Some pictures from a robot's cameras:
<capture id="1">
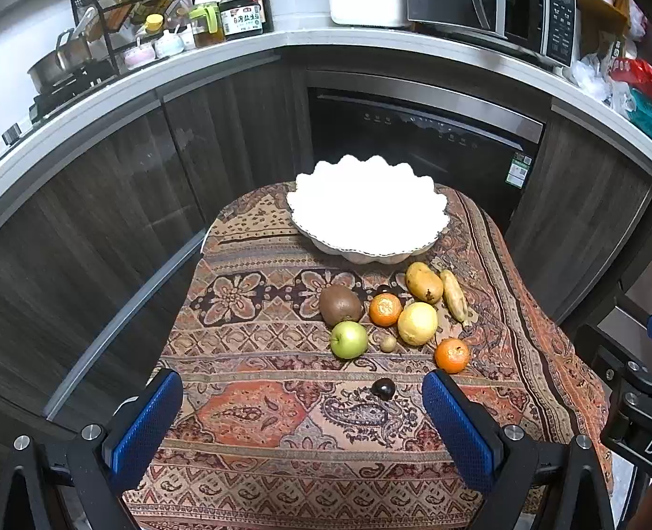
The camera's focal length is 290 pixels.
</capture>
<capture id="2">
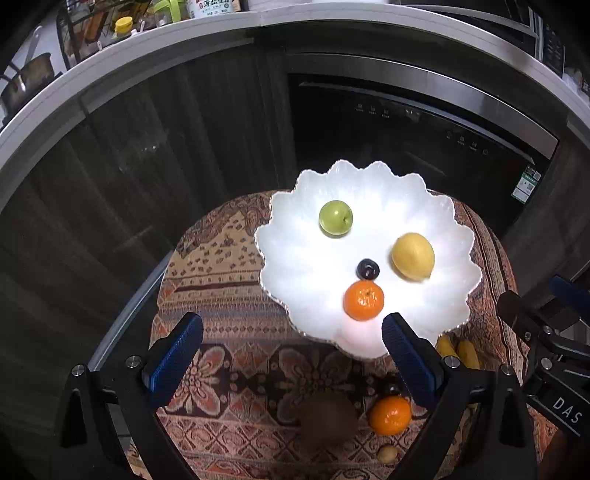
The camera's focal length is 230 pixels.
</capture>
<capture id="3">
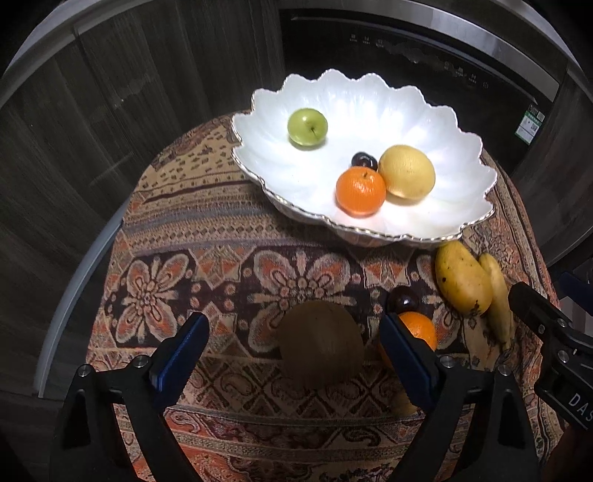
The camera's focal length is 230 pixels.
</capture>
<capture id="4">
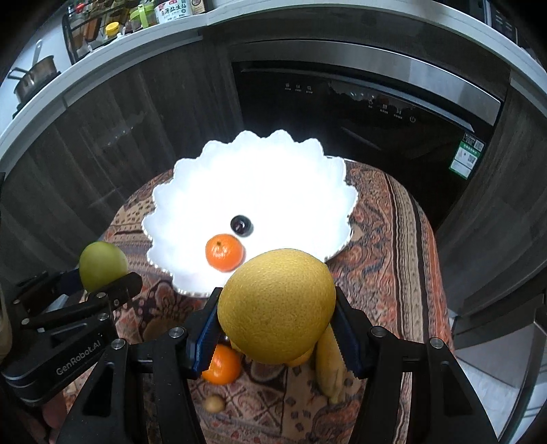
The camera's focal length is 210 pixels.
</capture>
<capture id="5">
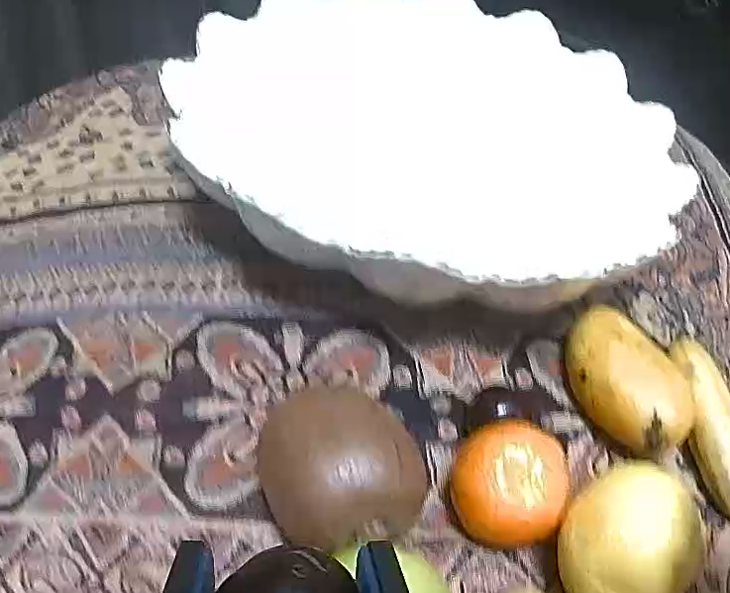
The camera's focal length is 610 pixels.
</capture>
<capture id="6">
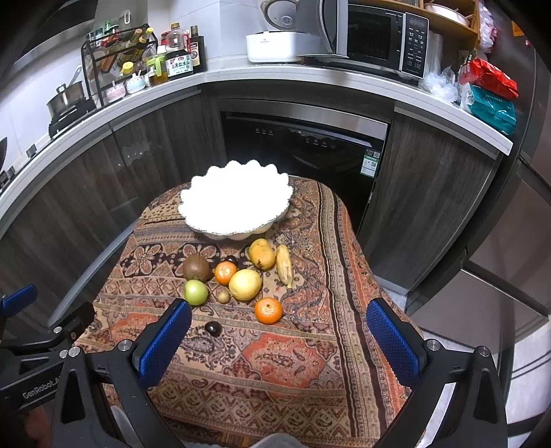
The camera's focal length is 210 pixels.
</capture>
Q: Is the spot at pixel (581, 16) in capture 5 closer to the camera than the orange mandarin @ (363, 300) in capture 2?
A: no
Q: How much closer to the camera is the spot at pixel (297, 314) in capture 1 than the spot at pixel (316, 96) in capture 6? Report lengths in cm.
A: 6.8
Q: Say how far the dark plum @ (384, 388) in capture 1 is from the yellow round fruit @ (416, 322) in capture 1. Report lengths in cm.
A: 9.1
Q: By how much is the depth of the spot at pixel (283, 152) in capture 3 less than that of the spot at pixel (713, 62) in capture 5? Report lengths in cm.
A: 21.3
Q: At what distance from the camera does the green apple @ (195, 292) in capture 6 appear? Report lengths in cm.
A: 35.0
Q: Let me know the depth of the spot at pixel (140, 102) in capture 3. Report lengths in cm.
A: 24.2
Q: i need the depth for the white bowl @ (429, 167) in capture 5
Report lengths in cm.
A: 35.7
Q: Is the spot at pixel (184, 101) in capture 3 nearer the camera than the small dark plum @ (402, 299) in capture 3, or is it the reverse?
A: small dark plum @ (402, 299) in capture 3
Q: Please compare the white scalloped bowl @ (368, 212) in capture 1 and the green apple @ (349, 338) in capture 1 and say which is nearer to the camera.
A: green apple
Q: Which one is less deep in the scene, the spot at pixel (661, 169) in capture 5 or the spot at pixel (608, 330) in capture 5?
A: spot at pixel (608, 330) in capture 5
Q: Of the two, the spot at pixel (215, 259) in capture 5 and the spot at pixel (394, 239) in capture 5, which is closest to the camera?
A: spot at pixel (394, 239) in capture 5
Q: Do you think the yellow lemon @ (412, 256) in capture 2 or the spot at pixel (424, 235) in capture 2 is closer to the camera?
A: yellow lemon @ (412, 256) in capture 2
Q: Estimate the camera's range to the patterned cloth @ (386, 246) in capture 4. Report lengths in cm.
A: 26.0
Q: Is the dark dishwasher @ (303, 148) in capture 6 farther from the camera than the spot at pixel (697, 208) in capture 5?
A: yes
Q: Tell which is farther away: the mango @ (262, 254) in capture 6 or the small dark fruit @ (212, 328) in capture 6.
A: mango
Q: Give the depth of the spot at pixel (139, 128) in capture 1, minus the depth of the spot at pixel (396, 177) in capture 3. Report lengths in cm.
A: 20.2
